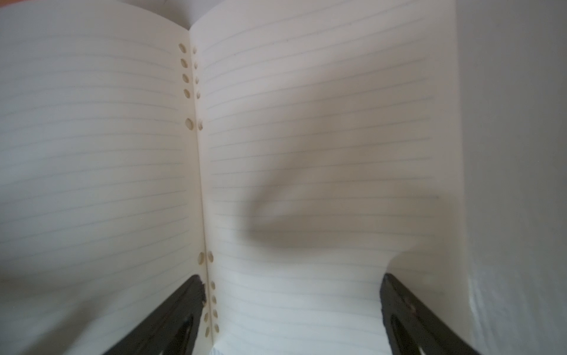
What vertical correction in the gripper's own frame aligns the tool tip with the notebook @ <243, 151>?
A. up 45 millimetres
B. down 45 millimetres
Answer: A. up 45 millimetres
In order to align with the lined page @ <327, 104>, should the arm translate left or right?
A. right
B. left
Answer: A. right
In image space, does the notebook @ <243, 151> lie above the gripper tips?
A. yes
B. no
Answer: A. yes
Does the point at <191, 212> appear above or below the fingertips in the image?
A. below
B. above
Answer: B. above
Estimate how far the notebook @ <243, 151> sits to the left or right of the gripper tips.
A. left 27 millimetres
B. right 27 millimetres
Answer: A. left 27 millimetres
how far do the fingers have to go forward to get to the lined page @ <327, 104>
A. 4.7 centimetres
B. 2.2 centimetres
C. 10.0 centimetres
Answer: A. 4.7 centimetres
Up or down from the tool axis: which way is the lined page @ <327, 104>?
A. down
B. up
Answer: B. up
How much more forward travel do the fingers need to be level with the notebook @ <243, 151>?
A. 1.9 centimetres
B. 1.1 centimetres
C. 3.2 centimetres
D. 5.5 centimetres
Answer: D. 5.5 centimetres
